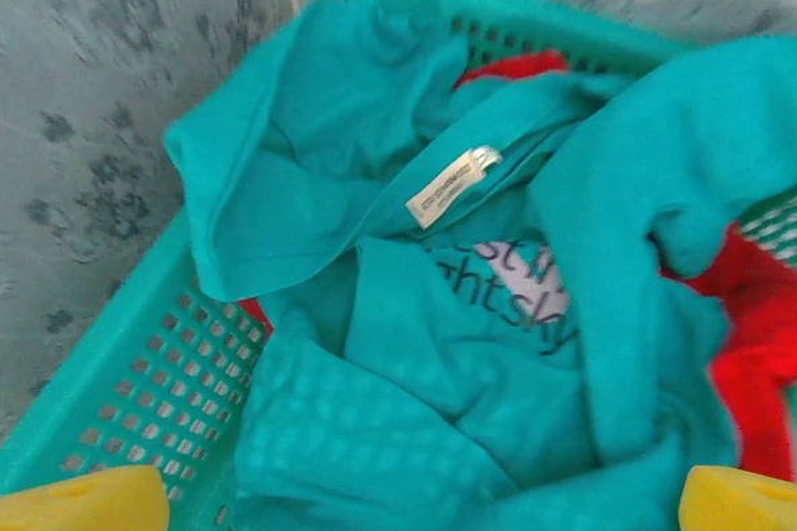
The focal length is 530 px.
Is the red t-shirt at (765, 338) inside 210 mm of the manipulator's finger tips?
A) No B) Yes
B
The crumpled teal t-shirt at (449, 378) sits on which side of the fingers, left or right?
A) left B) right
B
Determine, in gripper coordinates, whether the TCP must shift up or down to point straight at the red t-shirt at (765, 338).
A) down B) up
A
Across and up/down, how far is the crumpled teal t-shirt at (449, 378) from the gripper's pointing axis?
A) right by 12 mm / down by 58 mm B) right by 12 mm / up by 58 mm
A
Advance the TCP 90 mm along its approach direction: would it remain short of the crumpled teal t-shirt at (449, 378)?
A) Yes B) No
A
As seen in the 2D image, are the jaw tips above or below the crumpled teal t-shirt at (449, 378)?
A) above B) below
B
